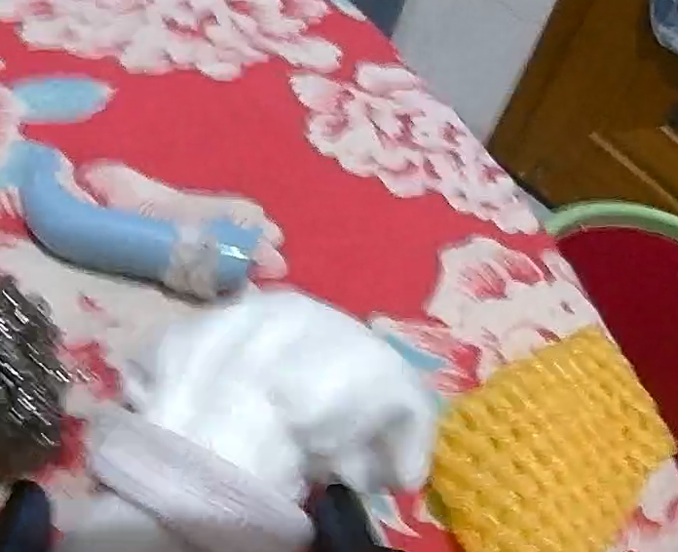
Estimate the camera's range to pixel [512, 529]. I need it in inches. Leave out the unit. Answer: 5.1
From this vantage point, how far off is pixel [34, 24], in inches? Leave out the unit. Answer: 9.2
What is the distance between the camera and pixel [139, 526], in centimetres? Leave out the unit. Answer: 9.5
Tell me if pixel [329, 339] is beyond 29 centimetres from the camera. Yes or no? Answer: No.
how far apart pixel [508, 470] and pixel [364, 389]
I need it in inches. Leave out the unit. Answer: 1.9
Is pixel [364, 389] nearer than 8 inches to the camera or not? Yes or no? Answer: Yes.
